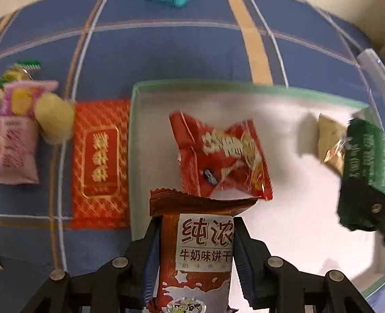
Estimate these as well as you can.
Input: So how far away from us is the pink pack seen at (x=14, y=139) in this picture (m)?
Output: around 0.133 metres
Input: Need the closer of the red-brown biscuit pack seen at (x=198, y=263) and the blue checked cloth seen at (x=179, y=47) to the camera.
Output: the red-brown biscuit pack
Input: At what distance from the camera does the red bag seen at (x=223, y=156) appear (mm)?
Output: around 132 millimetres
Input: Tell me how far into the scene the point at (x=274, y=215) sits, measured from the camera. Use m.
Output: around 0.174 metres
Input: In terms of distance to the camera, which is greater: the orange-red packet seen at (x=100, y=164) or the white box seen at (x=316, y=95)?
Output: the white box
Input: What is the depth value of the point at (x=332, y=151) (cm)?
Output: around 16.7 centimetres
